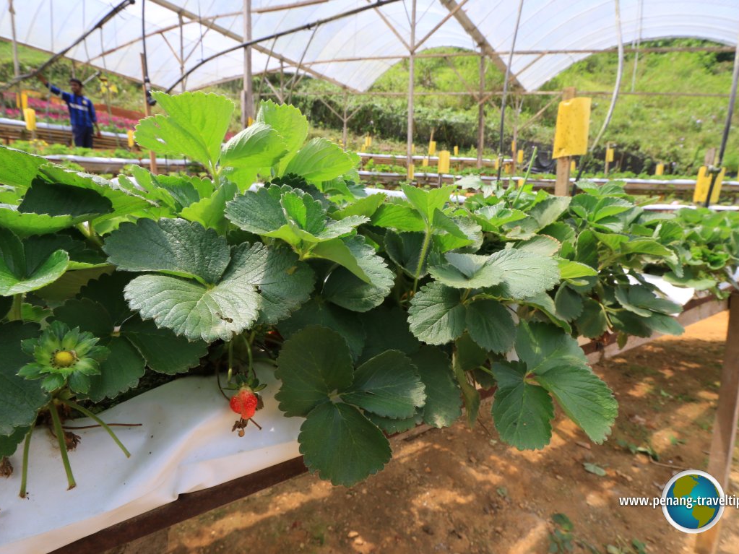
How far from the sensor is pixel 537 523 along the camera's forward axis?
4.34ft

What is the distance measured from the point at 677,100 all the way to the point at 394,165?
52.8 feet

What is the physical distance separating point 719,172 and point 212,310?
2090 mm

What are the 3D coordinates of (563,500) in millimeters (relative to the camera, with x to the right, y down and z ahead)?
(698, 802, 1439)

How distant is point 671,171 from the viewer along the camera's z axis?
33.9 feet

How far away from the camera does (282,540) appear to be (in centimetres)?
118

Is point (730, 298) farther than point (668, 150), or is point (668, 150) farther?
point (668, 150)

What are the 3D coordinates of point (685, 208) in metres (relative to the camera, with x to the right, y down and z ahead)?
(0.97, -0.21, 1.23)

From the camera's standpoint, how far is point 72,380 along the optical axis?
219 mm

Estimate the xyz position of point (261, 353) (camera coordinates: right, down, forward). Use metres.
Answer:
(-0.10, 0.07, 0.37)

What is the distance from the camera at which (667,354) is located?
9.23 ft

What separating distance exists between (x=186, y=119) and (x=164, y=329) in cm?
16

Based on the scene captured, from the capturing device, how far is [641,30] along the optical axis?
5.71 meters

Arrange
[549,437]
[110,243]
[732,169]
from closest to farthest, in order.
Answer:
1. [110,243]
2. [549,437]
3. [732,169]

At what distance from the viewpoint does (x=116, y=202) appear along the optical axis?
281 millimetres

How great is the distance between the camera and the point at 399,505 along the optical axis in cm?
135

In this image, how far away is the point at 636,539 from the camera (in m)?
1.30

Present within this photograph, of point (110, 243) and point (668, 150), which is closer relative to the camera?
point (110, 243)

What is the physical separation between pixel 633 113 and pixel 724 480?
62.3 ft

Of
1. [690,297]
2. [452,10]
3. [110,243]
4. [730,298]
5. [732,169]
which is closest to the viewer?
[110,243]

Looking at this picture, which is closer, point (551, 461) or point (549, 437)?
point (549, 437)

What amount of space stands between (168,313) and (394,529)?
1289 millimetres

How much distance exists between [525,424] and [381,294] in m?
0.18
